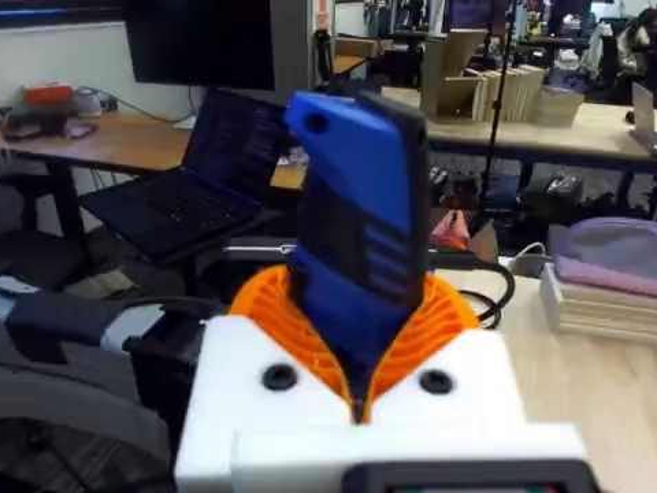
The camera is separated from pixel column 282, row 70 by 2.458 metres.
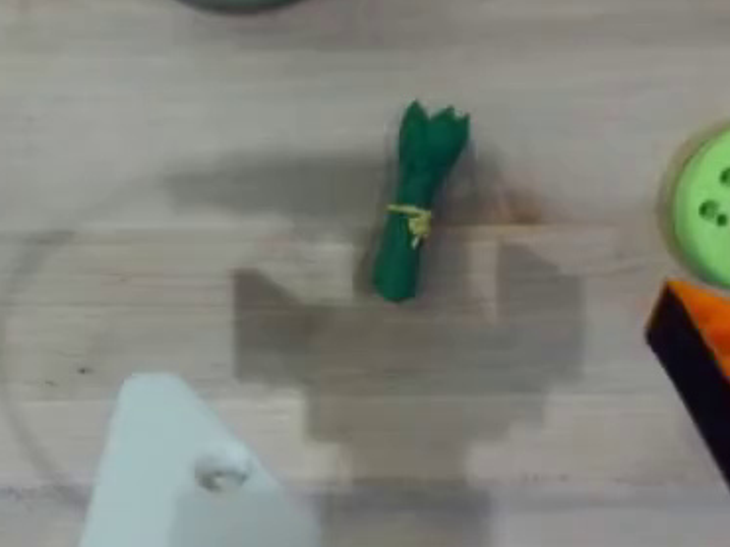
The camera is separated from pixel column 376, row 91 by 0.402 metres.
